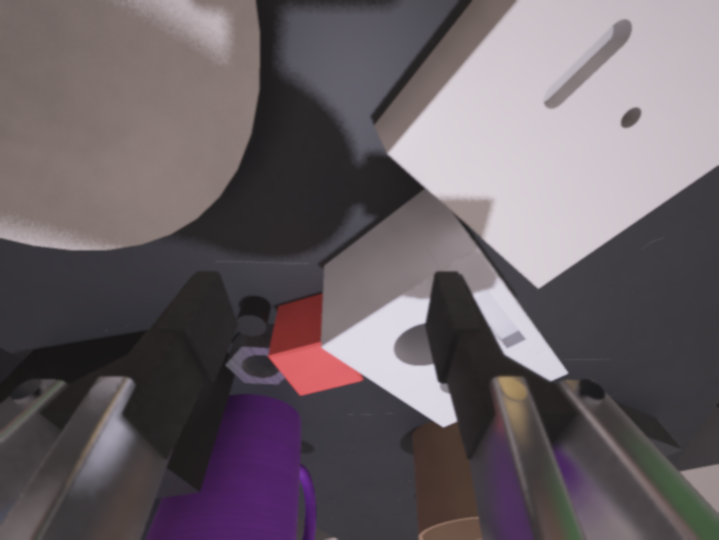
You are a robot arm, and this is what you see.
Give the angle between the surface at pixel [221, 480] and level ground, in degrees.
89°.
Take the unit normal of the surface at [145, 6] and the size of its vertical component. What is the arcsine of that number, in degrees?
88°.
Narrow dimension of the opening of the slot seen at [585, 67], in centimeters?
0.7 cm.
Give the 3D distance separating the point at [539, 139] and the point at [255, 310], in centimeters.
16.0 cm.
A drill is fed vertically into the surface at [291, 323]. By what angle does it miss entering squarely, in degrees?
90°.
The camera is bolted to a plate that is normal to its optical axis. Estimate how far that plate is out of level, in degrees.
37°.
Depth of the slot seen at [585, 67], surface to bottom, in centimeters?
0.7 cm.
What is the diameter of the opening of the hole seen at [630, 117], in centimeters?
0.6 cm.
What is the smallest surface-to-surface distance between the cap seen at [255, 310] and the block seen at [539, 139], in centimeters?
11.9 cm.
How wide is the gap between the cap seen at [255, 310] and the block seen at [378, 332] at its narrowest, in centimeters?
4.5 cm.
